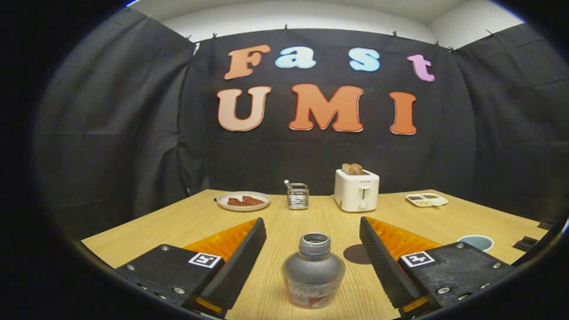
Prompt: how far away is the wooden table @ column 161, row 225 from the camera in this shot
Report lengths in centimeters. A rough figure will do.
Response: 46 cm

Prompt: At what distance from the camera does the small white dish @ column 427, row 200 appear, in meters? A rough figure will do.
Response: 0.66 m

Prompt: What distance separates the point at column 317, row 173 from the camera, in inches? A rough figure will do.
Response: 38 in

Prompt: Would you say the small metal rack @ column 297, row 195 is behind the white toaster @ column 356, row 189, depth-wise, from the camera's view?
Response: yes

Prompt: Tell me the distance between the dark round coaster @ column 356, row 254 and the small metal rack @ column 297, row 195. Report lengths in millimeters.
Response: 386 mm

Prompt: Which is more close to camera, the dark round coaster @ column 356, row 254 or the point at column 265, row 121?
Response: the dark round coaster @ column 356, row 254

